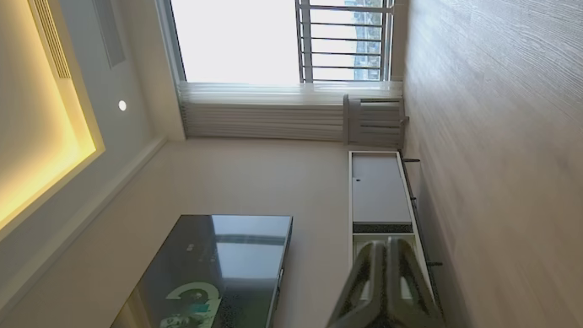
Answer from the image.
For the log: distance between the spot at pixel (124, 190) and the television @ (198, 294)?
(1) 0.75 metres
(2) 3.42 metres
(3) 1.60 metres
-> 3
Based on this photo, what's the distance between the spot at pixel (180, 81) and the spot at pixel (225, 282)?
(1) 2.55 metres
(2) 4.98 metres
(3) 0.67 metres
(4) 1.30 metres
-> 1
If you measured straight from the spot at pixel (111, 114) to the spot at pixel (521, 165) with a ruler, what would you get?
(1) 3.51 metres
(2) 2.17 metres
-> 1
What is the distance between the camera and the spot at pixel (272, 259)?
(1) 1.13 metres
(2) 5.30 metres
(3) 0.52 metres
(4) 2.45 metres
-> 4
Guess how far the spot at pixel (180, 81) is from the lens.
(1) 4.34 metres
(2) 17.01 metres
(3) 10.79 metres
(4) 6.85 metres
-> 1
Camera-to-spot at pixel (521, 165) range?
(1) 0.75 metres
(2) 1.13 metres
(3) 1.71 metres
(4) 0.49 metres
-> 2
